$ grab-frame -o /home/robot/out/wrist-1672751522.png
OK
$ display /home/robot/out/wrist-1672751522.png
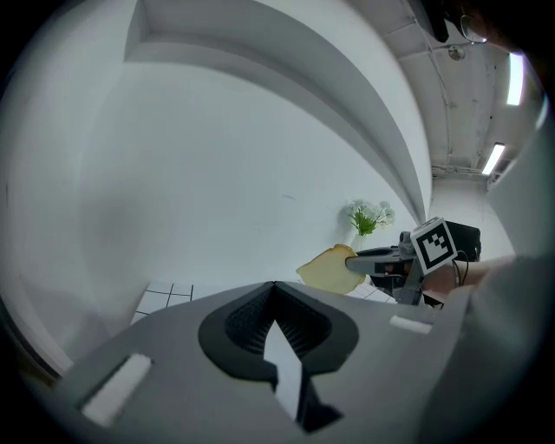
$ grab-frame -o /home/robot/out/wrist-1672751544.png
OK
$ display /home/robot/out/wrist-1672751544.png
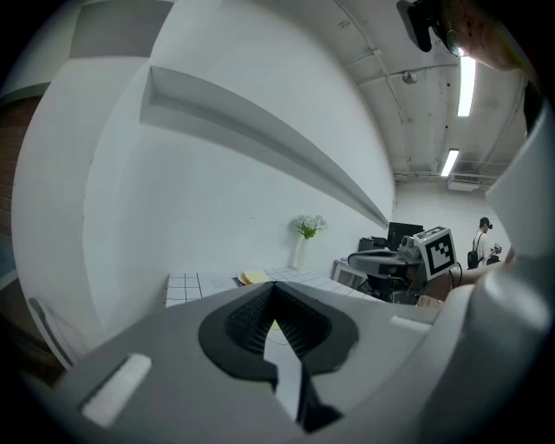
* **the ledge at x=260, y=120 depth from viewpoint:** 50.6 centimeters
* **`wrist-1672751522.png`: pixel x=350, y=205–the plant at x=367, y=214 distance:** 7.9 centimeters
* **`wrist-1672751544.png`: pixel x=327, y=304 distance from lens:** 7.0 centimeters
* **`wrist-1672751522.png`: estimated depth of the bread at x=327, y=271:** 26.3 centimeters
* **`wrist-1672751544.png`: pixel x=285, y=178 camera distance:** 73.3 centimeters
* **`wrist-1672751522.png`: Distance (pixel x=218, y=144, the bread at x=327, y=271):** 37.5 centimeters
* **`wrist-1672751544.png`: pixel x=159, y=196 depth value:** 38.4 centimeters
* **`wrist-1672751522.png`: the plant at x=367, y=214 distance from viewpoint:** 44.1 centimeters
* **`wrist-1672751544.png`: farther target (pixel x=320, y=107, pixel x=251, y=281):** Pixel x=320, y=107
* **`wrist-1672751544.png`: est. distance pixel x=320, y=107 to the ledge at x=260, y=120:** 44.9 centimeters
